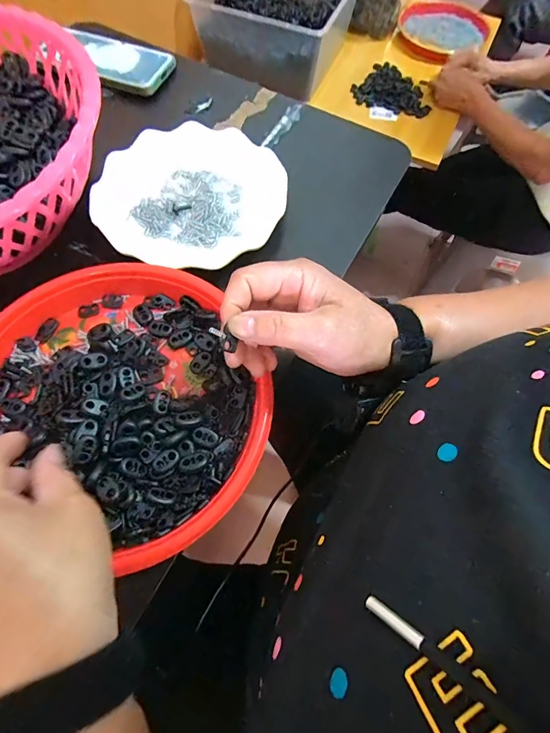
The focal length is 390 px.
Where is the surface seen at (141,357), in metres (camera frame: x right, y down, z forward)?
(-0.113, -0.007, 0.328)

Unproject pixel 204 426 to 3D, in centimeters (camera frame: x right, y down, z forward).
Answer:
(-5.5, 4.7, 30.2)

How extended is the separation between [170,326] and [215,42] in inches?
28.14

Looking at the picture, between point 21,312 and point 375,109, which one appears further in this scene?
point 375,109

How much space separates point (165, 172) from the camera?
1.346ft

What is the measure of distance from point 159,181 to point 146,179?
0.012m

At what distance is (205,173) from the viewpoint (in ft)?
1.357

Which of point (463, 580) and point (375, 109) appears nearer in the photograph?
point (463, 580)

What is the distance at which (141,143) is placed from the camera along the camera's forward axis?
0.403 metres

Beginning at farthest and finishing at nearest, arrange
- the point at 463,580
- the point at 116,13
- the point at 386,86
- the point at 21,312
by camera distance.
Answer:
the point at 386,86 > the point at 116,13 > the point at 21,312 > the point at 463,580

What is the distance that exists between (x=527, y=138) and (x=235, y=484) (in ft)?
2.747

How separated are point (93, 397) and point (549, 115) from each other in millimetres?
1370

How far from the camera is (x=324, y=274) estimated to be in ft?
0.826

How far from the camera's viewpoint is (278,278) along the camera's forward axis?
0.249 metres

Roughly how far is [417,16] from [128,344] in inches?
43.07

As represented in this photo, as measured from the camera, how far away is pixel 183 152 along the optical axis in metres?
0.414

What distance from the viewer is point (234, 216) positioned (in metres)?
0.392

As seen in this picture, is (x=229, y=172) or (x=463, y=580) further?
(x=229, y=172)

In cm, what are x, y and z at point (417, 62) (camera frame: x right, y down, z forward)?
(32.2, -68.9, 87.5)

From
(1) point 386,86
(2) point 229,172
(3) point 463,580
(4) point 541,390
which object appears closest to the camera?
(3) point 463,580

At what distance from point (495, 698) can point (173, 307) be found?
1.061 feet

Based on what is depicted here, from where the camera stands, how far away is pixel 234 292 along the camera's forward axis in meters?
0.246

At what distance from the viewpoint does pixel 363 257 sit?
1.303 m
